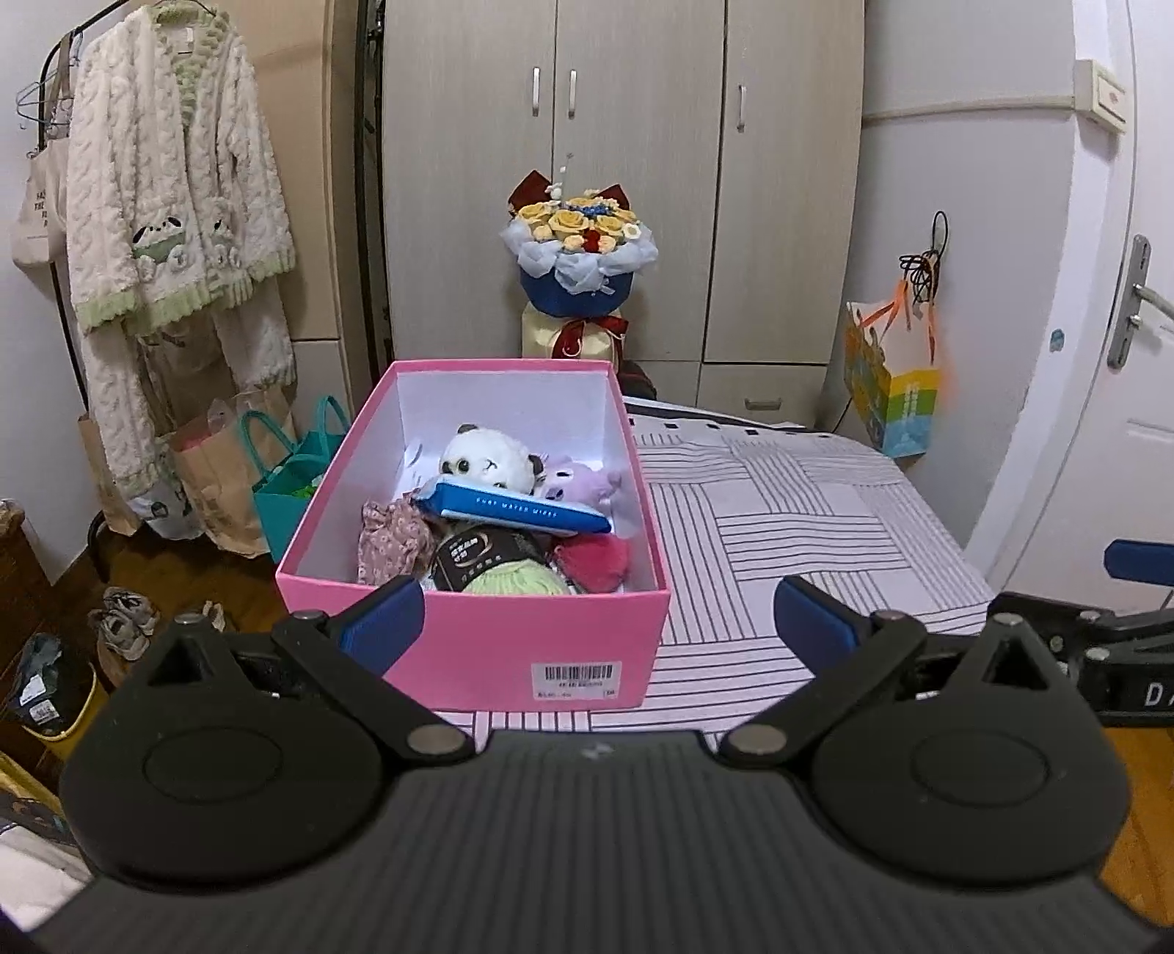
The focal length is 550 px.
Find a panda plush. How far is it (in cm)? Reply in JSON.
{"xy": [484, 456], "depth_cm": 40.6}
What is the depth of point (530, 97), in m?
0.932
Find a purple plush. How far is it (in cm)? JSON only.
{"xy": [580, 478], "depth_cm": 44.7}
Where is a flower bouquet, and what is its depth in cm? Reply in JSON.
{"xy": [580, 257], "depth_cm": 84.6}
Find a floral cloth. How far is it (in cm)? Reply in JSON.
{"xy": [389, 536], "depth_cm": 34.6}
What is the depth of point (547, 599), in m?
0.255
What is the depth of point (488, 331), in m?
1.175
